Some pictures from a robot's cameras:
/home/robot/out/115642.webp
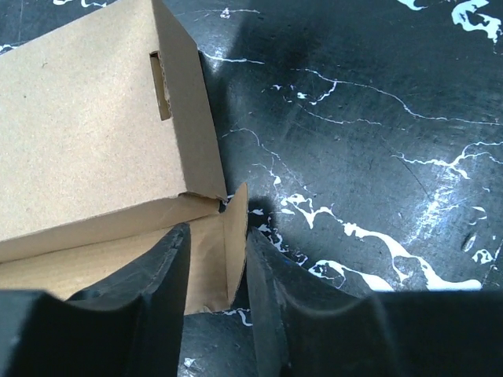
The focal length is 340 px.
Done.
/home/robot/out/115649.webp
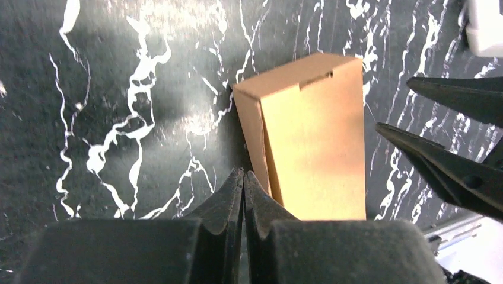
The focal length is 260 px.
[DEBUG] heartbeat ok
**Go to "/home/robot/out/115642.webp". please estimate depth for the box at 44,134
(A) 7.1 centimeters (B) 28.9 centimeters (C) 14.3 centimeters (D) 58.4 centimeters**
(C) 14.3 centimeters

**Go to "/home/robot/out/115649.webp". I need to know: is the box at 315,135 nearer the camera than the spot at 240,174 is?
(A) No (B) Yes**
(A) No

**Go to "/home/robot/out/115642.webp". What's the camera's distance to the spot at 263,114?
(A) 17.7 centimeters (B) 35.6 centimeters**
(A) 17.7 centimeters

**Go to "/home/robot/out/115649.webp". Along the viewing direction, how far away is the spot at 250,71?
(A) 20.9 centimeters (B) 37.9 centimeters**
(A) 20.9 centimeters

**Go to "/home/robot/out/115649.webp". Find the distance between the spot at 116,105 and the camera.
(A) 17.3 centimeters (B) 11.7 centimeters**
(A) 17.3 centimeters

